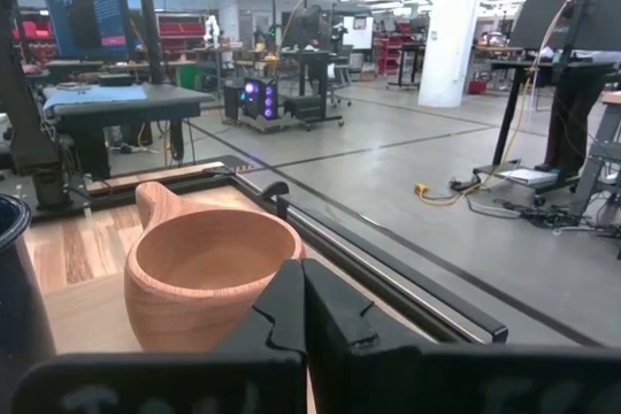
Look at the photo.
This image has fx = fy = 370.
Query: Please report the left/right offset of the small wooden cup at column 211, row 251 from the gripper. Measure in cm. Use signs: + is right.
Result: -4.0
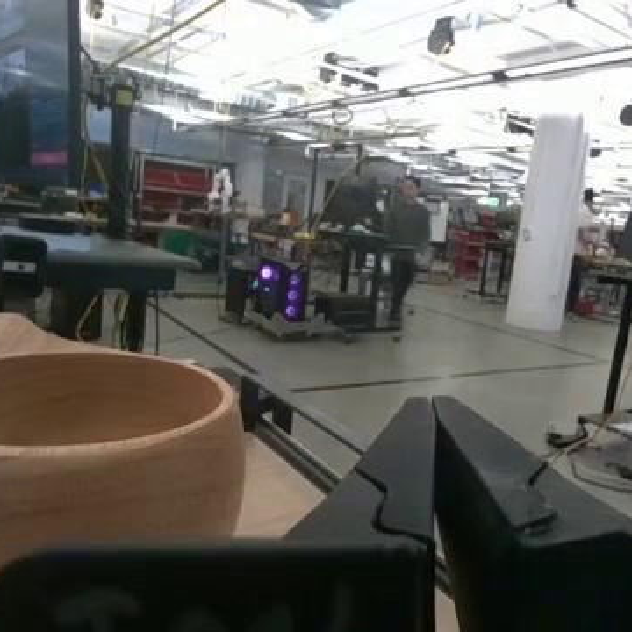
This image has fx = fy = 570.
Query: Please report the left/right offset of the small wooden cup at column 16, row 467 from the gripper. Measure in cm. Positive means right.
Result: -8.4
